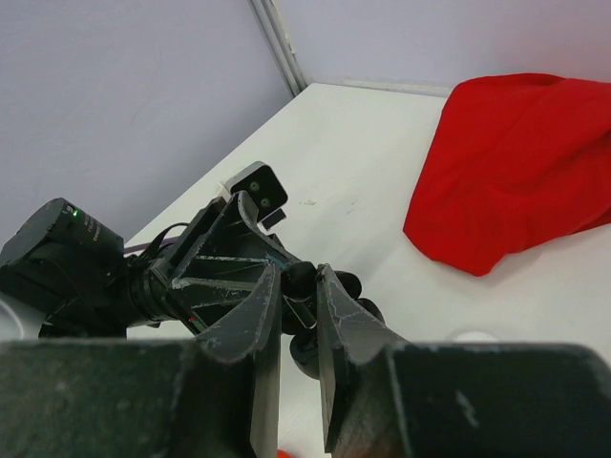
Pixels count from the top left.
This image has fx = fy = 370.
From the viewpoint, pixel (260, 155) is farther than pixel (434, 218) by approximately 0.280 m.
Looking through the camera, pixel (191, 280) is about 0.205 m away.
In the real scene, pixel (527, 429) and pixel (173, 174) are separated by 0.750 m, point to point.
The segment joining pixel (260, 155) and pixel (434, 218) has a length of 0.376 m.
Relative to the camera, pixel (186, 75) is deeper than pixel (217, 202) by 0.393 m.
The 3D distance between pixel (217, 202) and pixel (186, 75) comes to 0.493 m.
